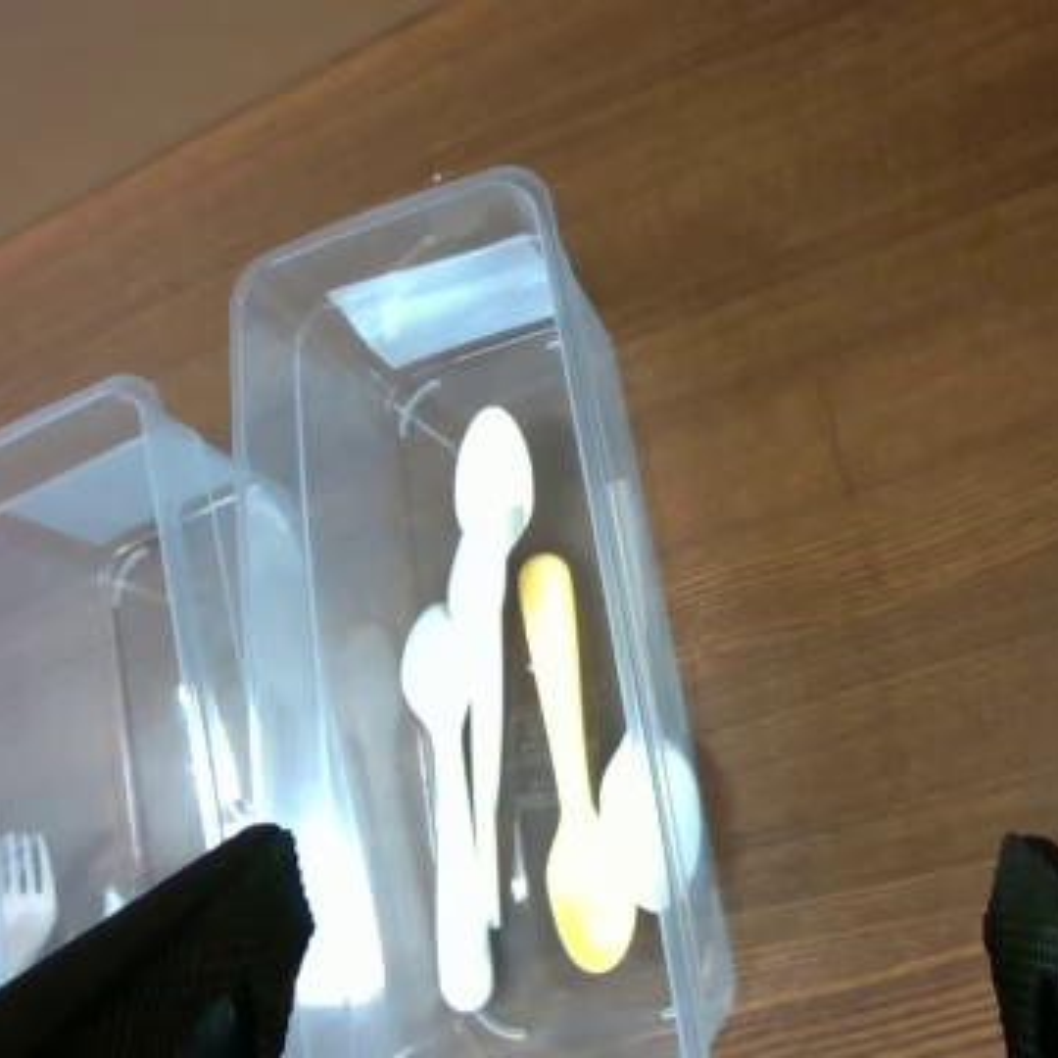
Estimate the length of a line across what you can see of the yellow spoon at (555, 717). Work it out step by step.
Actual size ≈ 15.8 cm
Opposite edges: (525, 565), (606, 971)
Size in pixels = √((606 - 525)² + (971 - 565)²) = 414 px
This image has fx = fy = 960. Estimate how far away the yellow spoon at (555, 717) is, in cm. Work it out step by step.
Depth = focal length × actual size / size in pixels = 960 × 15.8 / 414 = 36.6 cm
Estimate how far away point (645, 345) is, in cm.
42.5
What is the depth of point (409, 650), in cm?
40.9
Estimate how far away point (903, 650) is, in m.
0.358
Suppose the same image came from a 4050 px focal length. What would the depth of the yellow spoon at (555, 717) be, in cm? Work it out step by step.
Depth = focal length × actual size / size in pixels = 4050 × 15.8 / 414 = 154.6 cm
